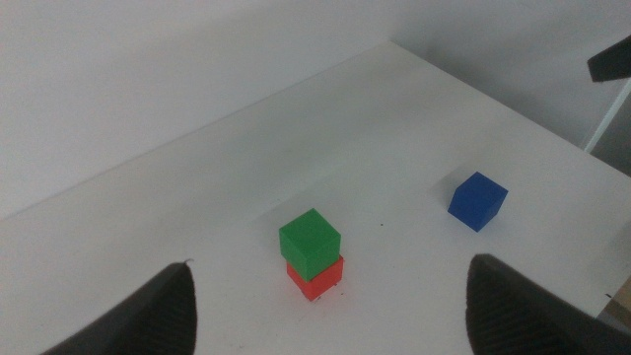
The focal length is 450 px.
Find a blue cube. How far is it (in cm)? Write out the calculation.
Pixel: (478, 195)
Endpoints: (462, 221), (491, 180)
Apparent size = √((491 - 462)² + (221 - 180)²) = 50 px
Actual size ≈ 7.0 cm
Depth = focal length · actual size / apparent size = 450 · 7.0 / 50 = 63.0 cm
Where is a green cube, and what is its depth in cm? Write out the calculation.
Pixel: (310, 238)
Endpoints: (293, 220), (326, 266)
Apparent size = √((326 - 293)² + (266 - 220)²) = 57 px
Actual size ≈ 6.6 cm
Depth = focal length · actual size / apparent size = 450 · 6.6 / 57 = 52.1 cm
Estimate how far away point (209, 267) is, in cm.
58.7
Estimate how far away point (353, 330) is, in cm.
52.8
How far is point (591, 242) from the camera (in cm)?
61.6
